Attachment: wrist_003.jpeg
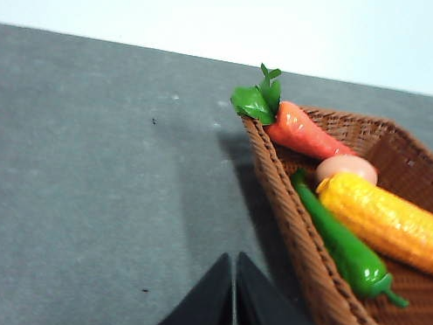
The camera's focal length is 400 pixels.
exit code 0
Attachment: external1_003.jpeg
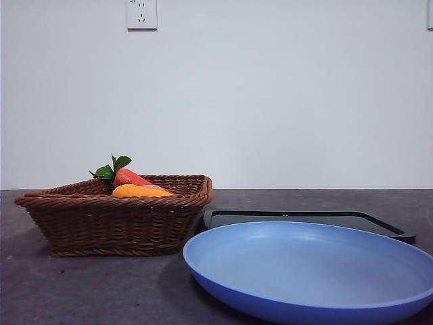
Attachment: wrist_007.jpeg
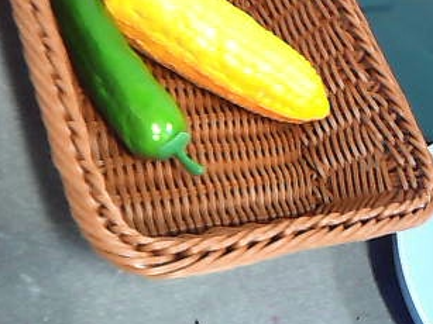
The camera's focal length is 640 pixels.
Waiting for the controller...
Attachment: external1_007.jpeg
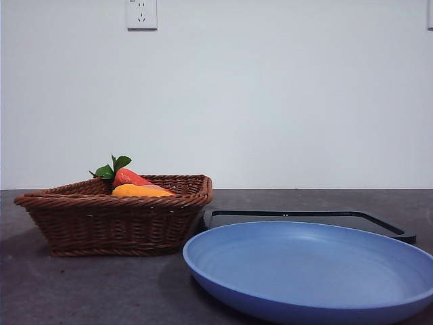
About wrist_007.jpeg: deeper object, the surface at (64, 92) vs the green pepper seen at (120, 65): the green pepper seen at (120, 65)
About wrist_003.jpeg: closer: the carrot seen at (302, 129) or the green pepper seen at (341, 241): the green pepper
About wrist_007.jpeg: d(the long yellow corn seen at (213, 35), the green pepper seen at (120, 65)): 5.2 cm
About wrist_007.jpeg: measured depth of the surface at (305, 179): 37.5 cm
